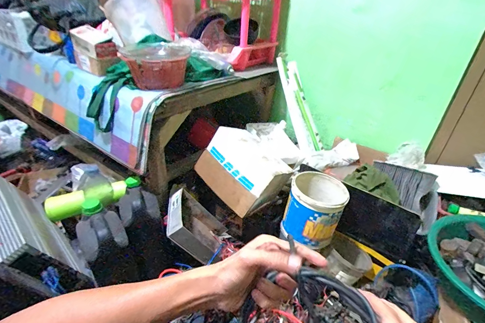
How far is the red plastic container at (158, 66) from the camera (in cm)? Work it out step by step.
Edges: (118, 55), (191, 51)
Real size: about 23.4 cm
Size in the image = sqrt((191 - 118)^2 + (55 - 51)^2) = 73 px
Focal length: about 260 px
Distance from the camera = focal length * real size / size in the image = 260 * 23.4 / 73 = 83.3 cm
